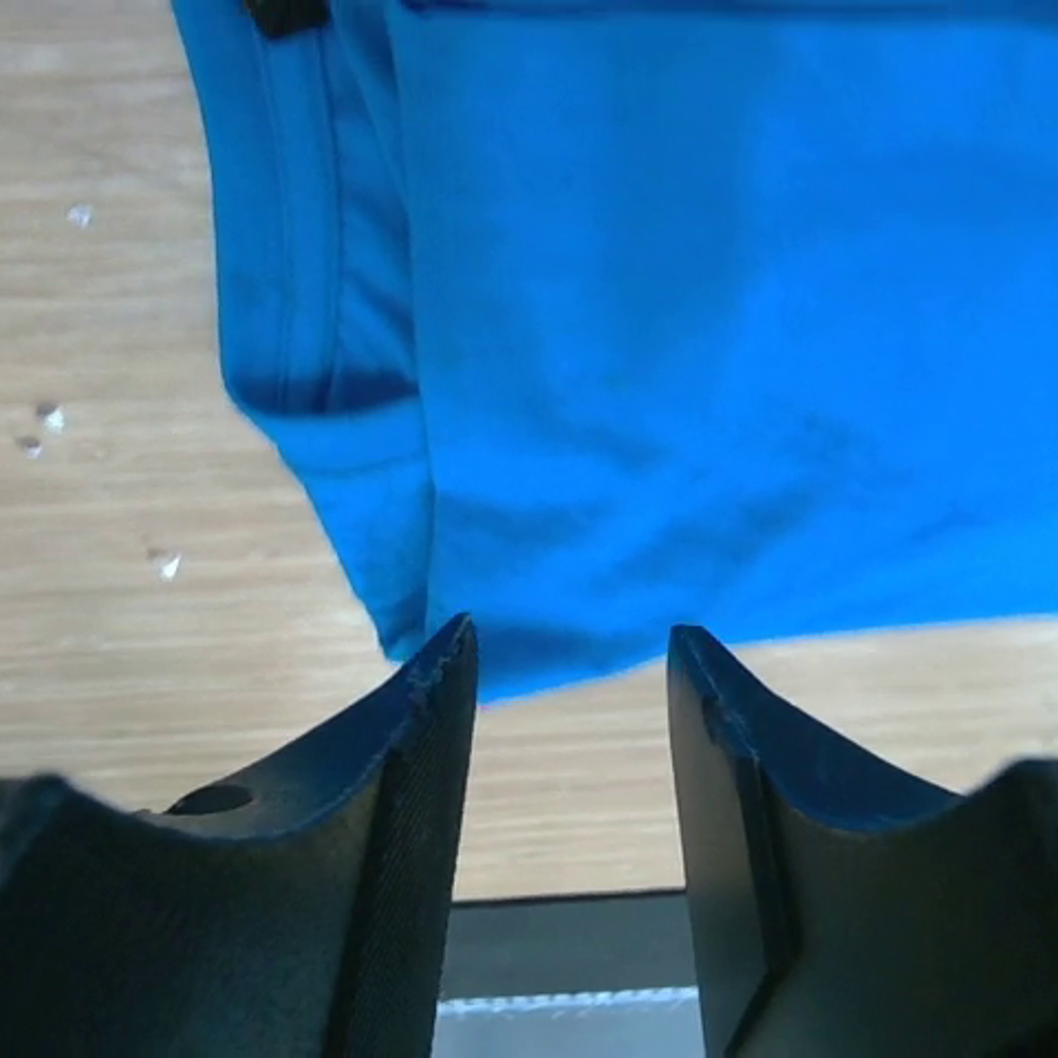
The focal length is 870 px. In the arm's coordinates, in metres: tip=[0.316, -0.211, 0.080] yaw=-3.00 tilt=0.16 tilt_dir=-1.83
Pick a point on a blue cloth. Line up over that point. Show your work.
Blue cloth: at (779, 320)
Where the gripper would land: (562, 436)
Offset right in the picture ≈ 0.045 m
Offset up in the picture ≈ 0.027 m
Picture right, in the arm's axes = (cos(yaw), sin(yaw)) = (cos(-3.00), sin(-3.00)) = (-0.990, -0.141)
Picture up, in the arm's axes = (-sin(yaw), cos(yaw)) = (0.141, -0.990)
Move = offset right × picture right + offset up × picture up = 0.045 × (-0.990, -0.141) + 0.027 × (0.141, -0.990) = (-0.041, -0.033) m
New position = tip + move = (0.316, -0.211) + (-0.041, -0.033) = (0.275, -0.244) m
Distance to move = √((-0.041)² + (-0.033)²) = 0.053 m
Lined up to begin with (within 0.02 m)? 0.053 ≥ 0.02, so no
